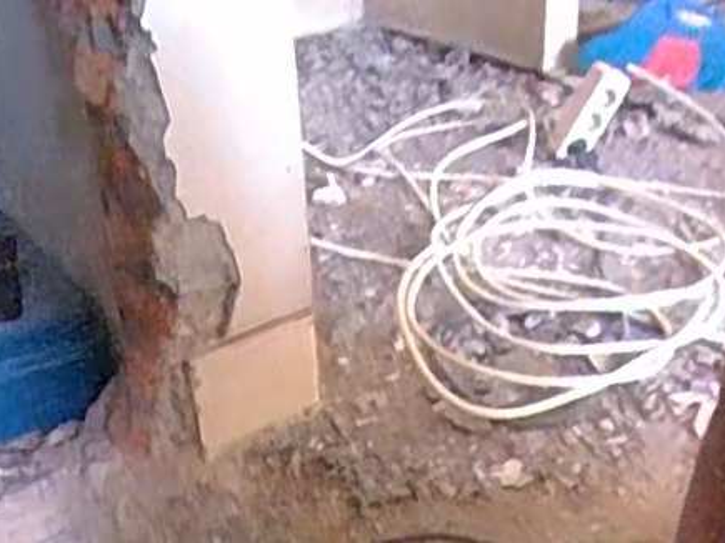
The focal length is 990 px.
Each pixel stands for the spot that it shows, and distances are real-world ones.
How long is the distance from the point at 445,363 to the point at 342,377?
112mm

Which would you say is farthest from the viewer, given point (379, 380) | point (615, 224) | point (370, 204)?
point (370, 204)

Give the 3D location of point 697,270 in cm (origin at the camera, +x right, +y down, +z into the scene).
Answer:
(43.3, -0.1, 126.9)

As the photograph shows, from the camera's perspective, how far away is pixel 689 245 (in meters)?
1.33

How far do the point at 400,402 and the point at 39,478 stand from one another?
1.189 feet

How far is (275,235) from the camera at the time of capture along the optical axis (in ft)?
2.93

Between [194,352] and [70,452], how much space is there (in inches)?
6.18

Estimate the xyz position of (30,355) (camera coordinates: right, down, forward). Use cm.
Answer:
(-31.4, 8.0, 94.9)

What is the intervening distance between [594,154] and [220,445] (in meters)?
0.96

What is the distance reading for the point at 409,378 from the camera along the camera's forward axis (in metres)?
1.08

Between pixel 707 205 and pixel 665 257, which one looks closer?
pixel 665 257

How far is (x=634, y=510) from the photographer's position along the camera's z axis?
0.87m

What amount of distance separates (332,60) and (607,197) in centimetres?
93.0

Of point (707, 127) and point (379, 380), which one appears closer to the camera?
point (379, 380)

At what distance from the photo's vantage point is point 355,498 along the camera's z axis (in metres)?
0.89

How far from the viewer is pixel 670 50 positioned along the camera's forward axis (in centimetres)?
207.8

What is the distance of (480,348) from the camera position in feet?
3.74

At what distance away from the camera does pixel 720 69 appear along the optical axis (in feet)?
7.05

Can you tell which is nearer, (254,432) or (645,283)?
(254,432)

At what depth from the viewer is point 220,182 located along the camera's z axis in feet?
2.76

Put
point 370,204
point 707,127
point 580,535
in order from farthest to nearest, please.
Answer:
point 707,127, point 370,204, point 580,535

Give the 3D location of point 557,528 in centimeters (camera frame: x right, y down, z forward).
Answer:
(16.9, 22.3, 85.2)

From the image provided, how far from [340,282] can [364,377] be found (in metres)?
0.24
